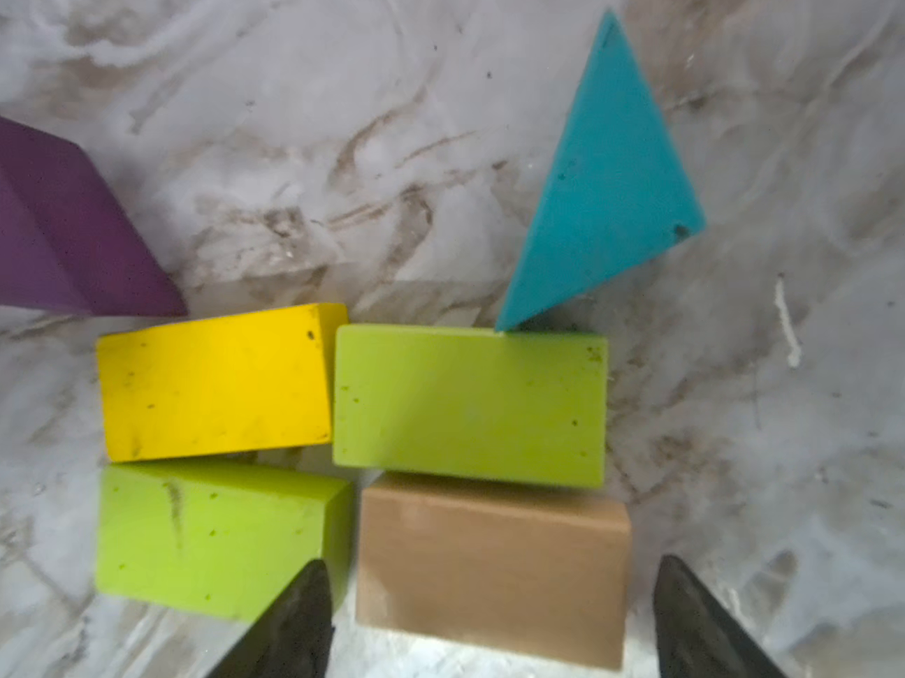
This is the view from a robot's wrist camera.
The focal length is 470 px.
L/R offset to the purple wedge from the tips (mm)?
Answer: 102mm left or so.
What do the fingertips have to move, sideways, up/down and forward/back, to reach the wood-coloured tan brick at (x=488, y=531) (mm)?
Answer: The move is 2mm left, 8mm up and 5mm forward.
If we only count the gripper's forward direction, how far is the purple wedge from the fingertips (mm)?
Answer: 36mm along the approach axis.
vertical offset of the purple wedge from the tool axis in the gripper's frame (mm)?
Answer: 60mm up.
